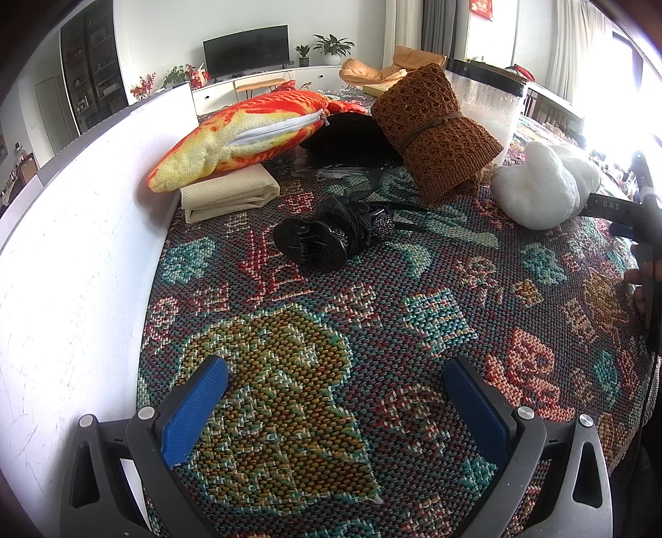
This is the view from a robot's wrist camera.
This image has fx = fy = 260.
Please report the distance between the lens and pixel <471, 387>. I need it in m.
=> About 0.081 m.
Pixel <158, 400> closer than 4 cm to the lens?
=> No.
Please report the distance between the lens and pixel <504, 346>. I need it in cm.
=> About 11.1 cm.
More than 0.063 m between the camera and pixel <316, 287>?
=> Yes.
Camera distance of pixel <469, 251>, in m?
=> About 0.153 m.
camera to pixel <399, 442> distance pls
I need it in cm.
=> About 8.8 cm.
